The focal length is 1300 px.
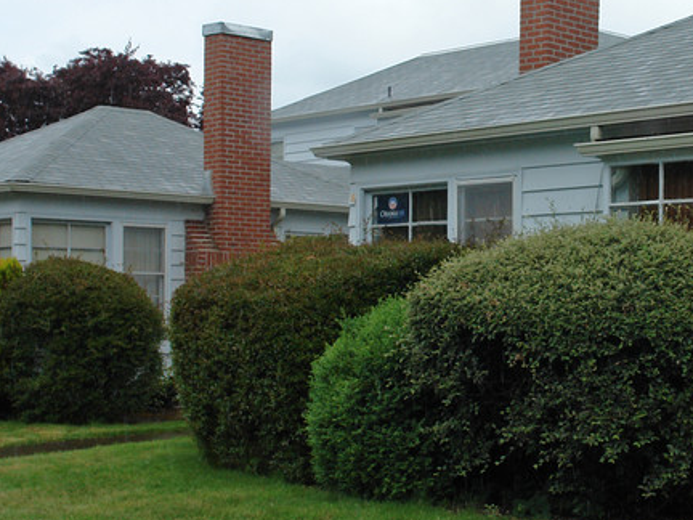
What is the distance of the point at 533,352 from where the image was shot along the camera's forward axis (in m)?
9.47

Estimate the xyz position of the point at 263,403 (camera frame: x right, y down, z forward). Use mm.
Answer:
(-719, 1296, 12115)

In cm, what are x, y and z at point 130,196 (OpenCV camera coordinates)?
(-315, -95, 2026)

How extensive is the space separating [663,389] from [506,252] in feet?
6.22

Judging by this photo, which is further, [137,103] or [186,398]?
[137,103]

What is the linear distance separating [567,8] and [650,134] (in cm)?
517

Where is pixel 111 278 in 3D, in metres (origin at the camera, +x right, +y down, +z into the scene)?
(-2.97, 0.23, 17.56)

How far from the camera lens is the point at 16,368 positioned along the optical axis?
689 inches

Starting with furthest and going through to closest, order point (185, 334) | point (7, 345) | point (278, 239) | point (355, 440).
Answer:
point (278, 239), point (7, 345), point (185, 334), point (355, 440)

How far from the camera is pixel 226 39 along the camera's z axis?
20.6 metres

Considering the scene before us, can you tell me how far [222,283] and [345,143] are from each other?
2858mm

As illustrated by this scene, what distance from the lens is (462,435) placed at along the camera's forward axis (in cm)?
1021

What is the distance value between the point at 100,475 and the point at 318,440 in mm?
2655

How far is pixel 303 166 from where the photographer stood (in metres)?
25.6

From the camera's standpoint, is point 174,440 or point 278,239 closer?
point 174,440

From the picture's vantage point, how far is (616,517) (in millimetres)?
9590

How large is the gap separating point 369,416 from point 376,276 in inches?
65.7

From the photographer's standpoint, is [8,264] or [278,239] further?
[278,239]

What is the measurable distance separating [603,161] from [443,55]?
67.0 ft

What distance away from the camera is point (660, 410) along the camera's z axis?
878 cm

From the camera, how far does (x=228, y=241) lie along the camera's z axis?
20.9 meters

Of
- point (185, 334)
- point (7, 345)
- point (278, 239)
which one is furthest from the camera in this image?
point (278, 239)

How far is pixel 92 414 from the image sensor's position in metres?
17.6
